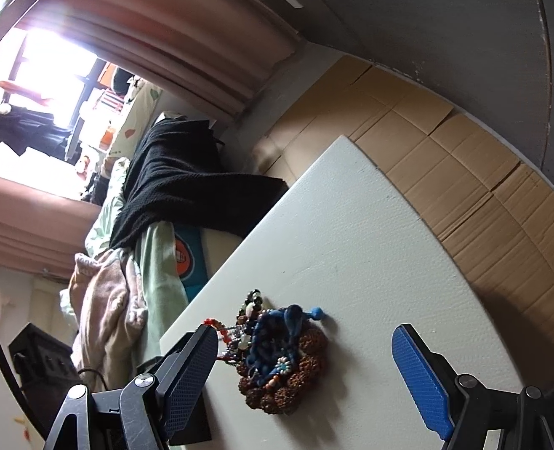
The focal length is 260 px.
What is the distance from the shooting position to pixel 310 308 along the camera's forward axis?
0.195 metres

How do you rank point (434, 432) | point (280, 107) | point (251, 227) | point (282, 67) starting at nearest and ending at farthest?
point (434, 432)
point (251, 227)
point (280, 107)
point (282, 67)

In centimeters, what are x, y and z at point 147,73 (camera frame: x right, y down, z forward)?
(-68.8, -81.4, 107.4)

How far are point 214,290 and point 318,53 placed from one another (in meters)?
1.347

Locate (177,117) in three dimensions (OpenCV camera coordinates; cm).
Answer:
(-53.8, -58.5, 123.4)

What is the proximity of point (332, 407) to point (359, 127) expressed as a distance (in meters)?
0.839

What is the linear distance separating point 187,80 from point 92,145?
0.882m

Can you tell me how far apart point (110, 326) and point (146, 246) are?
0.723ft

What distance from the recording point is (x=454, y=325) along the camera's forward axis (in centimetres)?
11.2

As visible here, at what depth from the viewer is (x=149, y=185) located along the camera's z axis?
0.752m

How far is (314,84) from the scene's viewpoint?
42.77 inches

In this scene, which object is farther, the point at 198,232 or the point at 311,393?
the point at 198,232

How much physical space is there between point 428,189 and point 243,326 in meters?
0.574

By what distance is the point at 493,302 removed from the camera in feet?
1.242

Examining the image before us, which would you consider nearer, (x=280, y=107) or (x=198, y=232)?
(x=198, y=232)

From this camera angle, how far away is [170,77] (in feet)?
3.779

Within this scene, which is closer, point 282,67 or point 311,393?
point 311,393

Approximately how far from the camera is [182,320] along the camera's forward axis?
0.352 metres

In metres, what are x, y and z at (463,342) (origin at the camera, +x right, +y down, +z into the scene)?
(0.102, 0.062, 0.105)

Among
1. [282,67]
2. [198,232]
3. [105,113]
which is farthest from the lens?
[105,113]

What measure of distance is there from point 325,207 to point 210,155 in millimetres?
995

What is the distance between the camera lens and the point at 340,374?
156 millimetres

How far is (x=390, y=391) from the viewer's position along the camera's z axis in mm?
126
